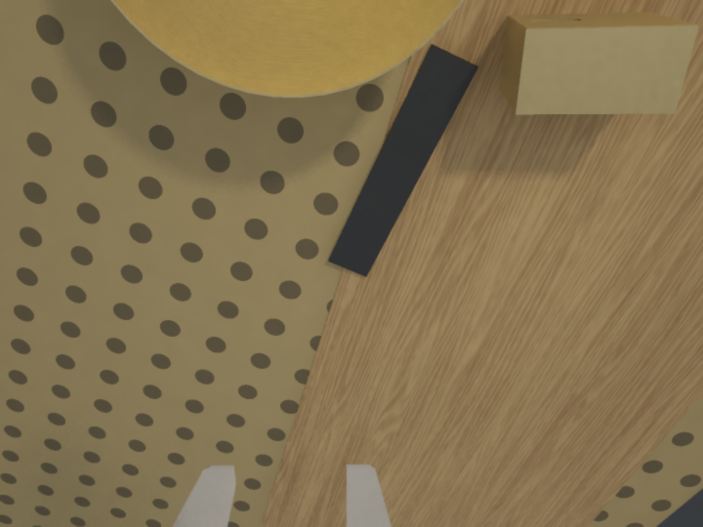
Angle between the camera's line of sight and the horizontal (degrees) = 59°
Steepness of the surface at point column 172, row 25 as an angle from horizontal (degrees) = 68°
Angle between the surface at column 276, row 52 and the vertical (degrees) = 28°
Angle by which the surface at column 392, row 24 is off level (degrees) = 63°
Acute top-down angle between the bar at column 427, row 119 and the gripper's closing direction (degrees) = 67°
